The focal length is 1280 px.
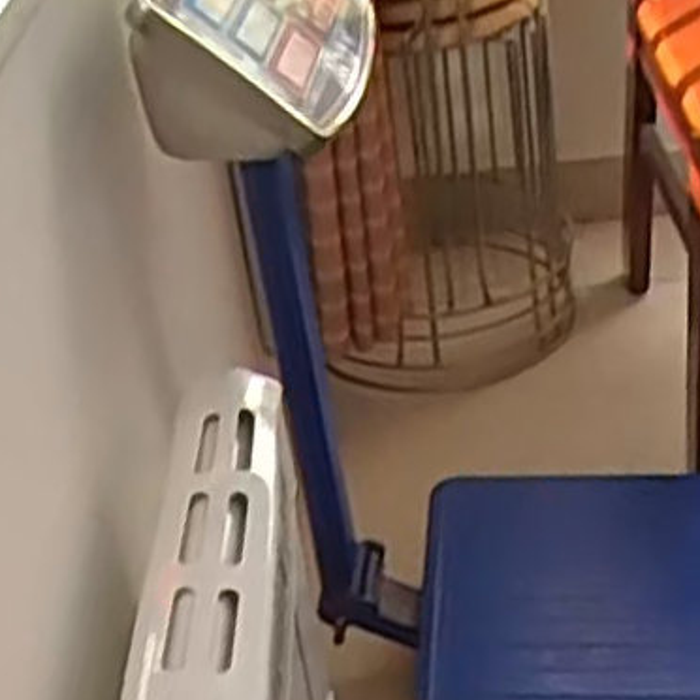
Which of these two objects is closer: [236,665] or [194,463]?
[236,665]

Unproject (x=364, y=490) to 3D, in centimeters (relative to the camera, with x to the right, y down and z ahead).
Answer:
(1.7, 16.2, 149.2)

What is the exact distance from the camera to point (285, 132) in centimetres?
74.3

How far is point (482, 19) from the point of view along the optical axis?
4.292 ft

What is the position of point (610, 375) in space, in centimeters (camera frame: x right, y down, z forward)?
(31.2, 3.0, 153.1)

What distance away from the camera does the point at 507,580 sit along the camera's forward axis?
107.8 cm

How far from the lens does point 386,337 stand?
4.628ft

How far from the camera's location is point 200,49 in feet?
2.369

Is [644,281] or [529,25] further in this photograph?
[644,281]

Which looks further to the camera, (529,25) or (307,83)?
(529,25)

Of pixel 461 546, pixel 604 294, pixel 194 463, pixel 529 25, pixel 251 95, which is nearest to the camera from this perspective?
pixel 194 463

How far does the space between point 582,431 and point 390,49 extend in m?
0.530

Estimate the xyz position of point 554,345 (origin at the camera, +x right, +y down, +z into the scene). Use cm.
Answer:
(24.0, -0.6, 150.1)

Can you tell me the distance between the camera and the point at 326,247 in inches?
50.35

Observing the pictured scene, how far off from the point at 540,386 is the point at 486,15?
452mm

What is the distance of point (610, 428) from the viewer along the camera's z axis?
1.537 m

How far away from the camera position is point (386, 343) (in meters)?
1.417

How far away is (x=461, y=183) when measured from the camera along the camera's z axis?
1663mm

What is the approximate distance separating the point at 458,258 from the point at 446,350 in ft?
0.440

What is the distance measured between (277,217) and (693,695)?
49.1cm

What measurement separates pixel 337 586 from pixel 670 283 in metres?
0.763

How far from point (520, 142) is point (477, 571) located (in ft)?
2.300

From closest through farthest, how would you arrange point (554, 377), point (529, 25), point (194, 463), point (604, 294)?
point (194, 463)
point (529, 25)
point (554, 377)
point (604, 294)
